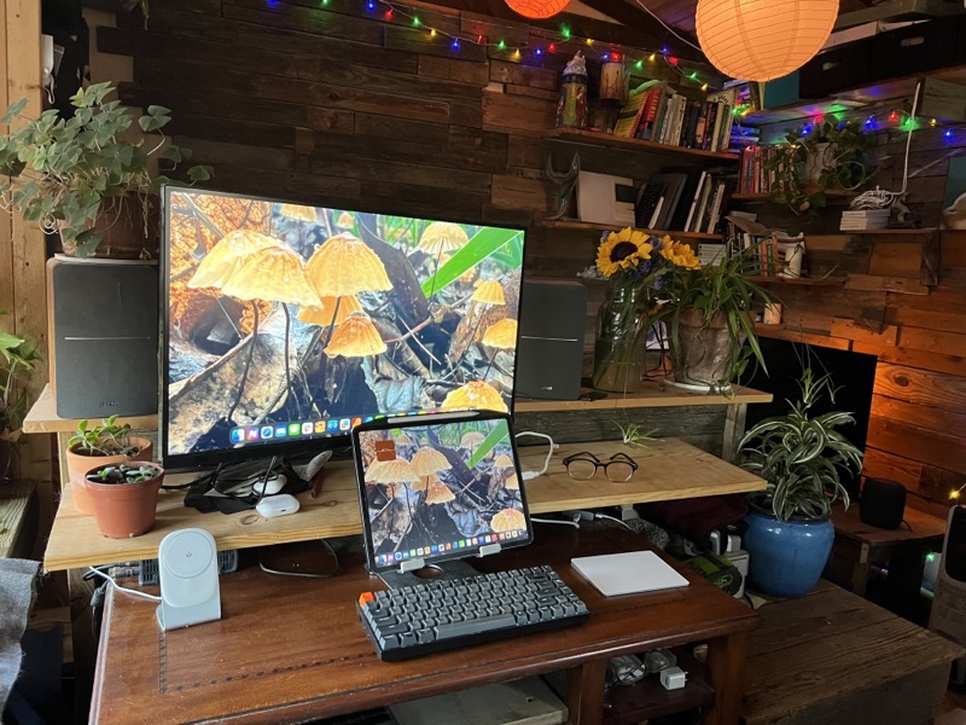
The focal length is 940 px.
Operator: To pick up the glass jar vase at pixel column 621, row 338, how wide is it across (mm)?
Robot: I'd put it at 104 mm.
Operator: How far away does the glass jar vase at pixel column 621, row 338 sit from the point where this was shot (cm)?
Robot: Its depth is about 197.4 cm.
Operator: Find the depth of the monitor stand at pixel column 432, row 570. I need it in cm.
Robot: It's 157.6 cm away.
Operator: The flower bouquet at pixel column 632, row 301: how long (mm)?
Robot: Best guess, 333 mm.
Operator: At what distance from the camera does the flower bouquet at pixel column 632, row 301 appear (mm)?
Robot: Depth: 1954 mm.
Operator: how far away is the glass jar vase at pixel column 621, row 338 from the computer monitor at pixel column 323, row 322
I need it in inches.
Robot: Roughly 27.4 in.
